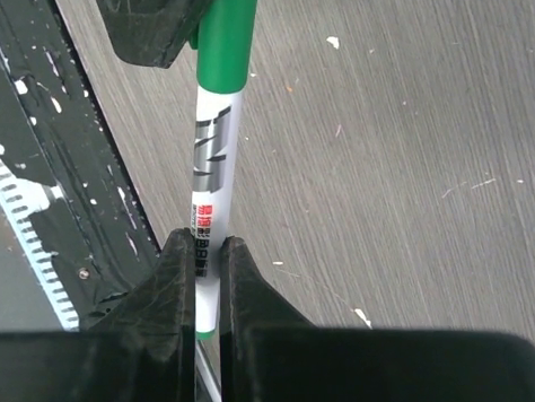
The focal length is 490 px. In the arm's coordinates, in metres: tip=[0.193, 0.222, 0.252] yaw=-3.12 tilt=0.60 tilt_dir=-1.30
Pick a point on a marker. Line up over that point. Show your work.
Marker: pixel (226, 27)
Where the gripper would land: (269, 115)
Offset right in the image ~ 0.010 m, after correcting for the viewing angle (in raw pixels, the point is left of the landing spot)
Offset up in the image ~ 0.062 m
Image right, in the arm's axes = (cos(yaw), sin(yaw)) = (cos(-3.12), sin(-3.12)) = (-1.000, -0.022)
Image up, in the arm's axes = (-sin(yaw), cos(yaw)) = (0.022, -1.000)
Move = offset right * image right + offset up * image up = 0.010 * (-1.000, -0.022) + 0.062 * (0.022, -1.000) = (-0.009, -0.062) m
Target = tip + move = (0.193, 0.222) + (-0.009, -0.062) = (0.184, 0.160) m
Distance to move = sqrt((-0.009)**2 + (-0.062)**2) = 0.063 m
Lined up already (within 0.02 m)? 0.063 >= 0.02, so no
